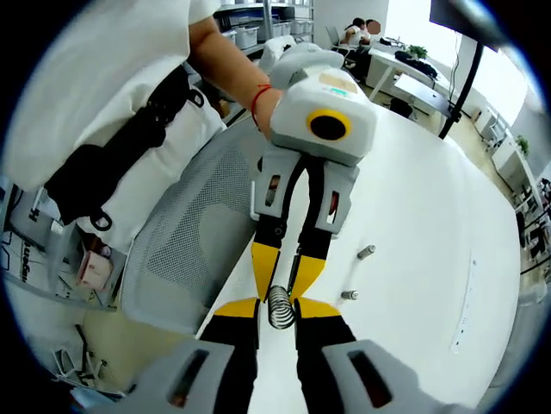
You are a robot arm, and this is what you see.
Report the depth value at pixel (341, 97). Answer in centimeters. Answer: 8.5 cm or so.
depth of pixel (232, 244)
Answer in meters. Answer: That's 0.359 m.
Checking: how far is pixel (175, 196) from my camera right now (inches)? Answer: It's roughly 10.2 in from the lens.
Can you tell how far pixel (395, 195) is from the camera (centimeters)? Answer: About 37.3 cm.
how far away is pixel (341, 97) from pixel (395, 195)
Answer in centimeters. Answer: It comes to 38.0 cm.
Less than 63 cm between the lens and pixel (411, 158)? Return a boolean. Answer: True
